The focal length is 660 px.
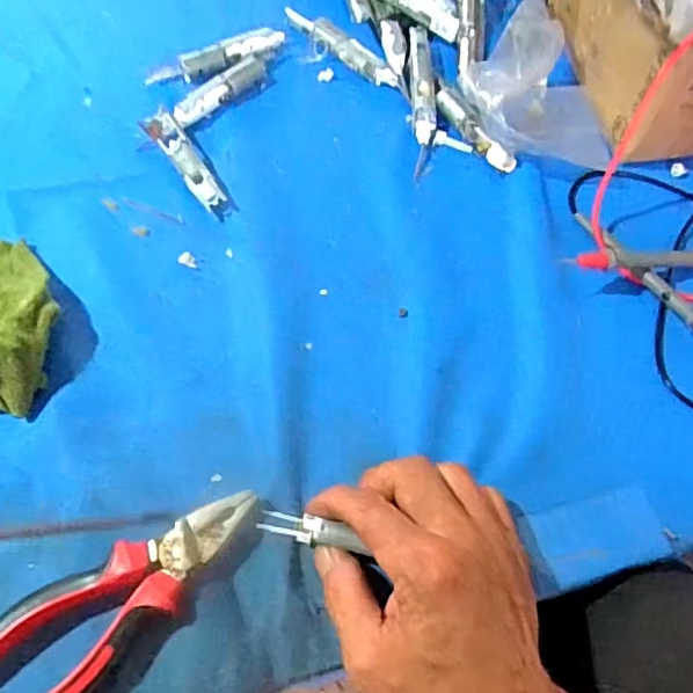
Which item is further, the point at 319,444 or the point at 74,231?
the point at 74,231

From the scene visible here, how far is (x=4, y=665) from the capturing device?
320 mm

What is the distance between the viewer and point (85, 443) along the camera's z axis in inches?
14.85

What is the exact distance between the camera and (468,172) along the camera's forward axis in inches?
19.42

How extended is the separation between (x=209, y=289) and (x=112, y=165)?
140 mm

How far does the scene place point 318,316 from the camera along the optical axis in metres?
0.426

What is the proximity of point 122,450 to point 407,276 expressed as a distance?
0.692 feet

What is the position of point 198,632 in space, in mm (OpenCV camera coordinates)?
(-74, 143, 331)

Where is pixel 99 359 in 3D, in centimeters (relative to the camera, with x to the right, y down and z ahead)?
(-15.2, 0.8, 40.7)

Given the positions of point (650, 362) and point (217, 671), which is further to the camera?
point (650, 362)

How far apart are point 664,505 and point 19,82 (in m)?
0.559

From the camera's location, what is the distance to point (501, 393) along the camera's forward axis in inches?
15.83

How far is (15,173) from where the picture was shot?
0.484 metres

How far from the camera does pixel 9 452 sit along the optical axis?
0.376 meters

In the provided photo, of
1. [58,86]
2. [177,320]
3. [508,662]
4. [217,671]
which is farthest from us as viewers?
[58,86]

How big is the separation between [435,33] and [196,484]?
41.9 centimetres

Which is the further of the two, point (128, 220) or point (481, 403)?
point (128, 220)

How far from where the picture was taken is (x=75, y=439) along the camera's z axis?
14.90 inches

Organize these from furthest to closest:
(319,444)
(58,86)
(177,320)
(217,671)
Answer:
1. (58,86)
2. (177,320)
3. (319,444)
4. (217,671)

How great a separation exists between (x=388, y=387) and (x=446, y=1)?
355 mm

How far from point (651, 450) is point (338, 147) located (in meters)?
0.307

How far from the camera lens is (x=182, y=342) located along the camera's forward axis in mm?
414

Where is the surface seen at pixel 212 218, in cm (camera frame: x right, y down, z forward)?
(-9.4, -9.0, 46.3)
